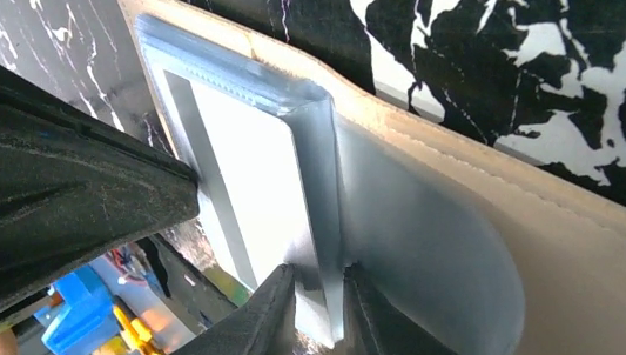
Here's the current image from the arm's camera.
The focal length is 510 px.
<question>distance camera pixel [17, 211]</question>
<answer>About 127 mm</answer>
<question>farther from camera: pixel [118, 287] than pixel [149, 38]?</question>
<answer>Yes</answer>
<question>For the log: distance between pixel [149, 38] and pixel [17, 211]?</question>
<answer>About 55 mm</answer>
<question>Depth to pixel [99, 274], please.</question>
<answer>About 769 mm</answer>
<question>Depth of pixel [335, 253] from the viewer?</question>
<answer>About 135 mm</answer>
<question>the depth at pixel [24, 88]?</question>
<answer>About 132 mm</answer>
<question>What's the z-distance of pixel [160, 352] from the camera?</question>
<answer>About 696 mm</answer>
